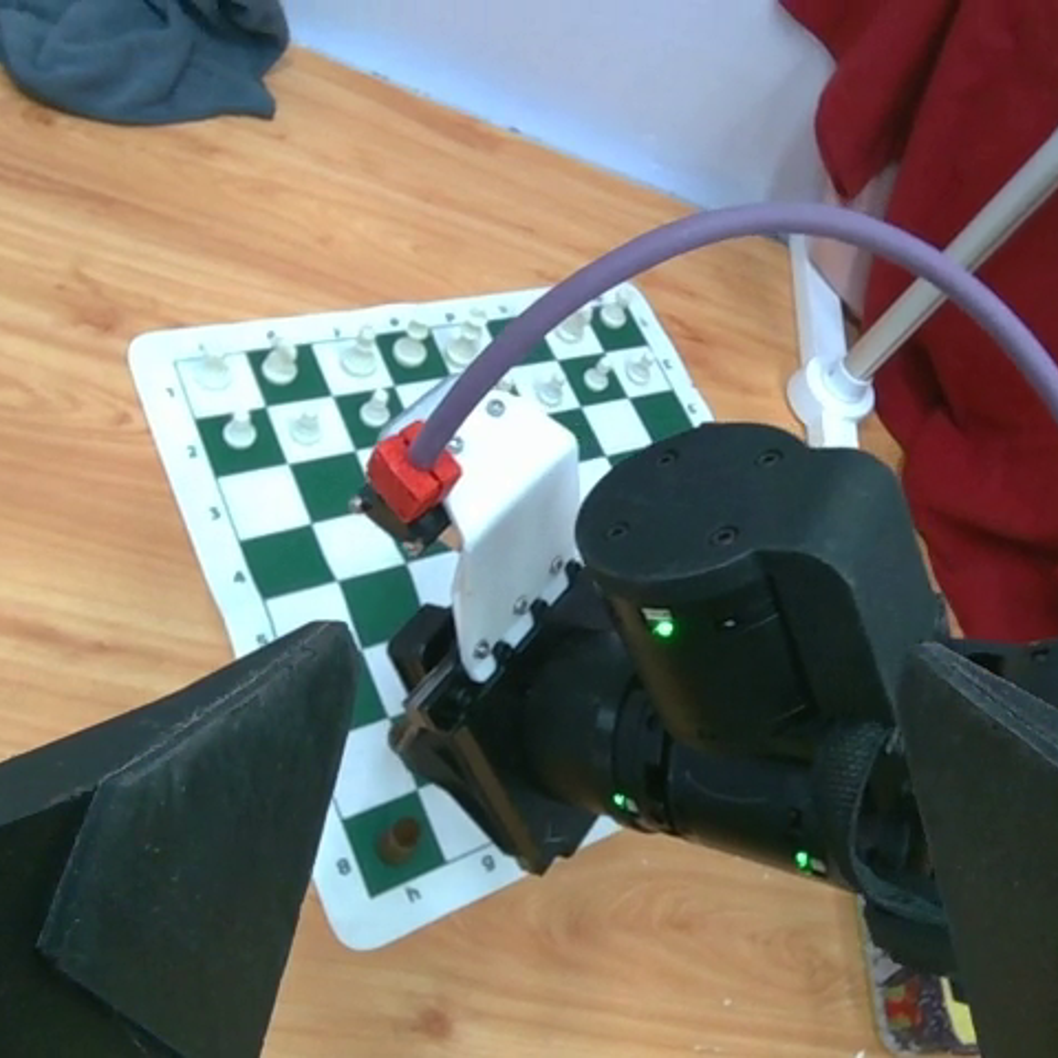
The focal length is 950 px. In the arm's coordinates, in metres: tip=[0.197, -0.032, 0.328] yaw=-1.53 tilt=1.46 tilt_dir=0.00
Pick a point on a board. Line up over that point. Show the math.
Board: at (296, 560)
Going straight down, the gripper lands at: (331, 964)
Gap right in the picture ≈ -0.054 m
Gap up in the picture ≈ 0.181 m
Picture right, in the arm's axes = (cos(yaw), sin(yaw)) = (cos(-1.53), sin(-1.53)) = (0.041, -0.999)
Picture up, in the arm's axes = (-sin(yaw), cos(yaw)) = (0.999, 0.041)
Move = gap right × picture right + gap up × picture up = -0.054 × (0.041, -0.999) + 0.181 × (0.999, 0.041) = (0.179, 0.061) m
Target = tip + move = (0.197, -0.032) + (0.179, 0.061) = (0.376, 0.029) m
Length of the move = √(0.179² + 0.061²) = 0.189 m
Lined up before moving (within 0.02 m)? 0.189 ≥ 0.02, so no
